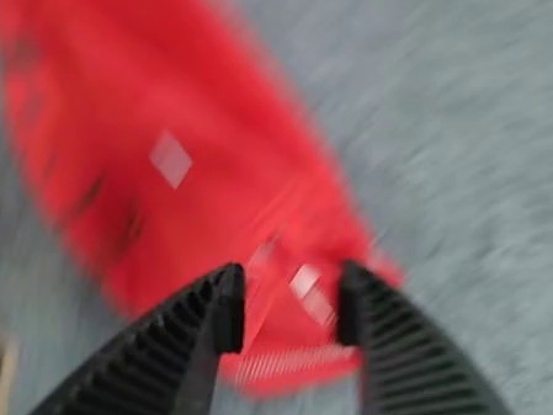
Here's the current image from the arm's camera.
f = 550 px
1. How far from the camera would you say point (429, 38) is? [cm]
35.8
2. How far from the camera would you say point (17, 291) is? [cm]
30.7
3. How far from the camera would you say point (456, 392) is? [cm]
8.8
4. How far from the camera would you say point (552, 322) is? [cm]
29.6
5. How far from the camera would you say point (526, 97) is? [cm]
34.0
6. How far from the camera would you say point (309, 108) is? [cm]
34.3
